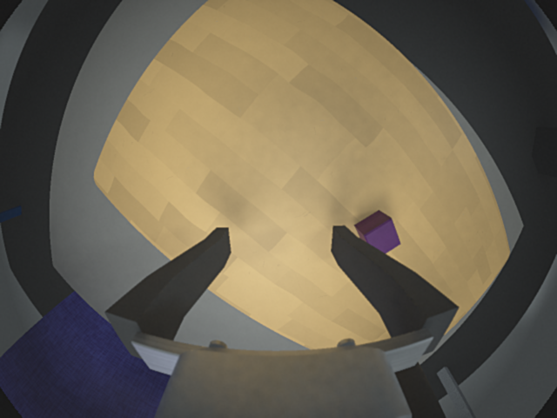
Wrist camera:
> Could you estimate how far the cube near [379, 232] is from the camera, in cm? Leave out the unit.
14.8
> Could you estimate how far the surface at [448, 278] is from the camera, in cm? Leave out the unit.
18.9
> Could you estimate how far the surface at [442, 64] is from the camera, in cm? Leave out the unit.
69.4
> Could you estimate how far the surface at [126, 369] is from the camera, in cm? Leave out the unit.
26.2
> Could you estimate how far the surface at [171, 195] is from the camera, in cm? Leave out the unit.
17.4
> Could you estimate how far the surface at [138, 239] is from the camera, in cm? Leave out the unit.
18.8
